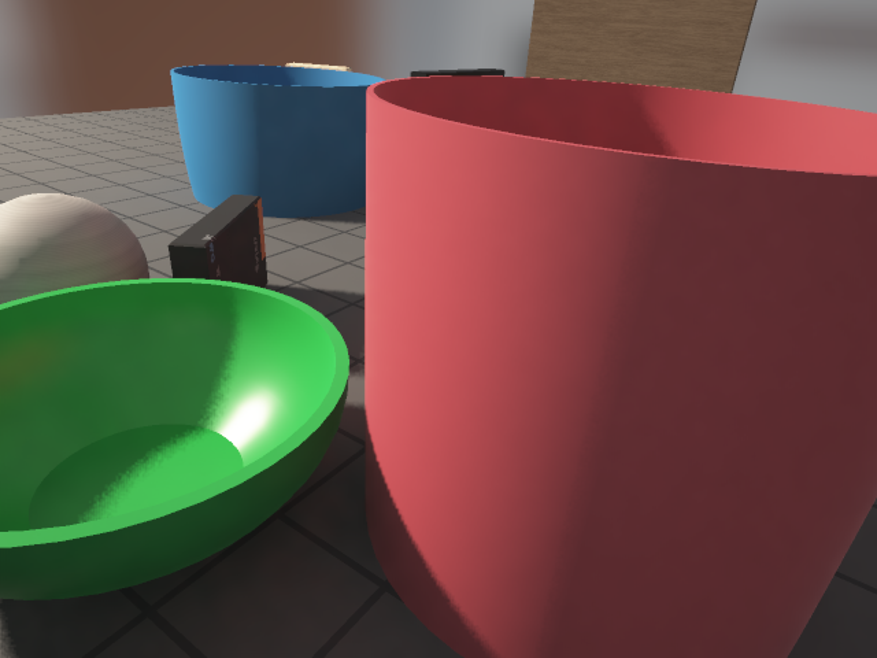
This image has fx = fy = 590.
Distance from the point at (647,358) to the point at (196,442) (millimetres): 140 mm
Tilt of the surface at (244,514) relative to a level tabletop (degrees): 76 degrees
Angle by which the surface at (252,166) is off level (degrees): 86 degrees
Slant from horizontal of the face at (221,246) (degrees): 89 degrees
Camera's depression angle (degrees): 27 degrees
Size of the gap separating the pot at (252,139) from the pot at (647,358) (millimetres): 211 mm
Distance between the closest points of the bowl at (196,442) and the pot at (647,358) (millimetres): 4 mm
